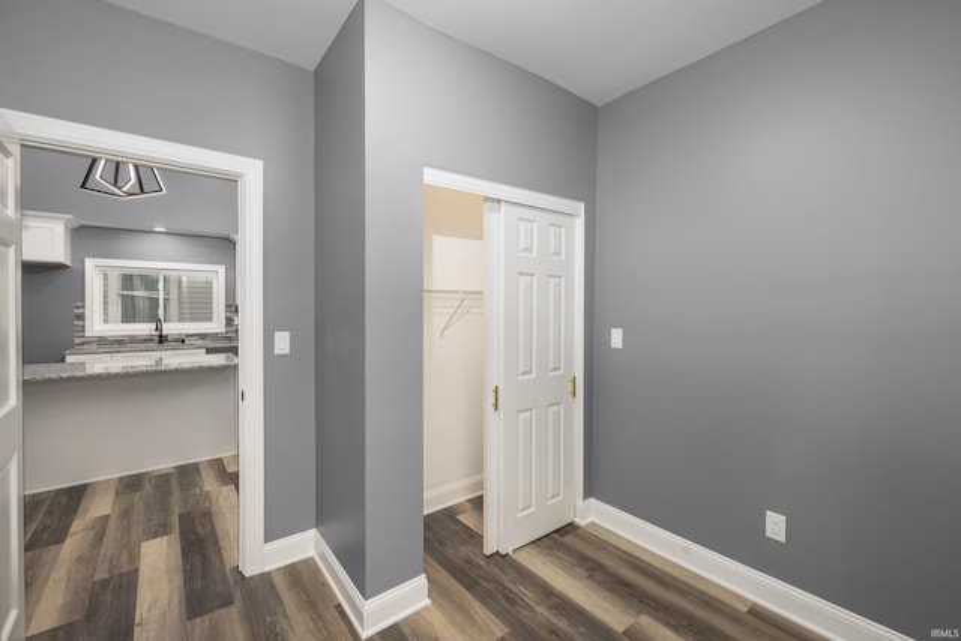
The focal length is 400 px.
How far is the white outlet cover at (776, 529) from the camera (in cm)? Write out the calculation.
Opposite edges: (775, 512), (775, 541)
Physical size ≈ 14.5 cm
Apparent size = 541 - 512 = 29 px
Distance from the camera = focal length × physical size / apparent size = 400 × 14.5 / 29 = 200.0 cm
